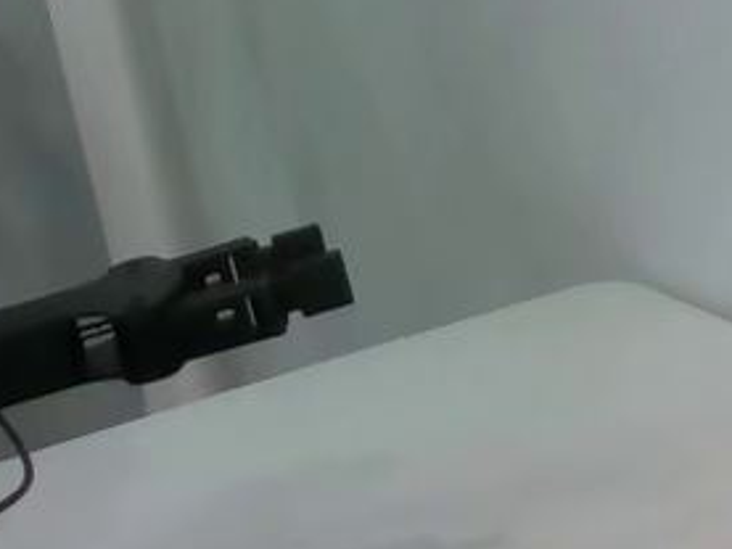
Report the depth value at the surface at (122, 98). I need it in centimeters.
It's 154 centimeters away.
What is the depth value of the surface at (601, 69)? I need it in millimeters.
792 millimeters.
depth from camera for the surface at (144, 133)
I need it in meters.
Somewhere near 1.54 meters.
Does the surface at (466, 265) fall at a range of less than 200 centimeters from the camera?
Yep
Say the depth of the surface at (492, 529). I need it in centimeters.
It's 61 centimeters away.
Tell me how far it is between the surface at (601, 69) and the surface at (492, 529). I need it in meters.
Just about 0.27 meters.
